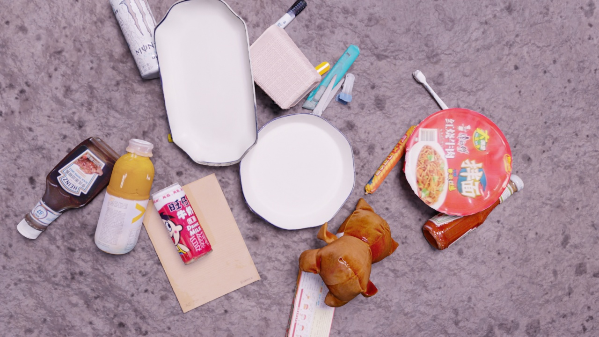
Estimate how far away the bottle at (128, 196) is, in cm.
71.0
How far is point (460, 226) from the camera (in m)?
0.781
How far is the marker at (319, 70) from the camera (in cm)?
78.0
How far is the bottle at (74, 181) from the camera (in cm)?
72.0
